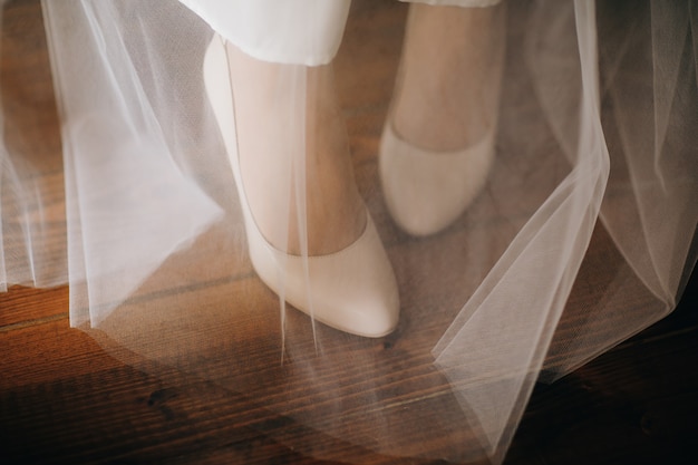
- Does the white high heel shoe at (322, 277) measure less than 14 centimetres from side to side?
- Yes
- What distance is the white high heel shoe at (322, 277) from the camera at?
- 0.576 metres
